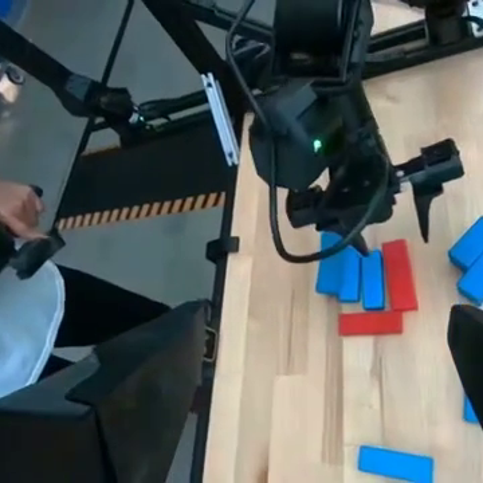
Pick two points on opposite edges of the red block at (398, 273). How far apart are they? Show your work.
Real size ≈ 9.2 cm
Opposite edges: (393, 242), (405, 311)
Size in the image = √((405 − 393)² + (311 − 242)²) = 70 px
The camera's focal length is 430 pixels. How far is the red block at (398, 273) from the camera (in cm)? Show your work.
Distance from the camera = focal length × real size / size in the image = 430 × 9.2 / 70 = 56.5 cm
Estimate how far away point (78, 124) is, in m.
2.723
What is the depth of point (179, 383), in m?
0.086
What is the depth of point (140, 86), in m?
2.482
